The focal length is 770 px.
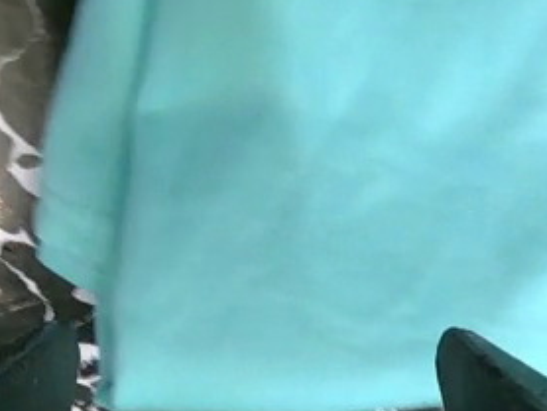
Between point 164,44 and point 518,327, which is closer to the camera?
point 164,44

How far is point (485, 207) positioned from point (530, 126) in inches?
1.04

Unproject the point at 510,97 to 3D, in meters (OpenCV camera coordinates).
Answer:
(0.067, -0.030, 0.219)

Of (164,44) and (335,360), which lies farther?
(335,360)

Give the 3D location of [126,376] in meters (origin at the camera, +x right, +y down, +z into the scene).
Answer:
(-0.041, 0.049, 0.214)

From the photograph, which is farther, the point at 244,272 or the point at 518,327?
the point at 518,327

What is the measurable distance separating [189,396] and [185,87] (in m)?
0.089

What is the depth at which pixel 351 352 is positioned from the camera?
0.235 metres

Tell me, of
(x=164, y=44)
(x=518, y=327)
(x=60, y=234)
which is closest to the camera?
(x=164, y=44)

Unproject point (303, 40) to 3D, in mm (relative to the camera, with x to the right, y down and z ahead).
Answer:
(8, -43, 203)

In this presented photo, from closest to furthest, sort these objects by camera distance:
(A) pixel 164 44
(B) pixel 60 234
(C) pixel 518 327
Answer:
(A) pixel 164 44, (B) pixel 60 234, (C) pixel 518 327

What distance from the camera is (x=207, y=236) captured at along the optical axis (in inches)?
8.37

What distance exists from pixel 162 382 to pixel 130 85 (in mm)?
84

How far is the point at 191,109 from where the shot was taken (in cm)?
20.5

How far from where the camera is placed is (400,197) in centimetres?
22.2

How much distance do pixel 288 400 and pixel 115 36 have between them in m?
0.119

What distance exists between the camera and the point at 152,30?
7.80 inches

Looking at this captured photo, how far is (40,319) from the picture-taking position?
0.247 m

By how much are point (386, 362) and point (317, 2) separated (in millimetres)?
111

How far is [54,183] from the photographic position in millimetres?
214

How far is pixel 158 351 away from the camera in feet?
0.707

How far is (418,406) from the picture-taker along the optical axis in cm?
24.8

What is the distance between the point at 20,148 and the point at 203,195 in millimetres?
58
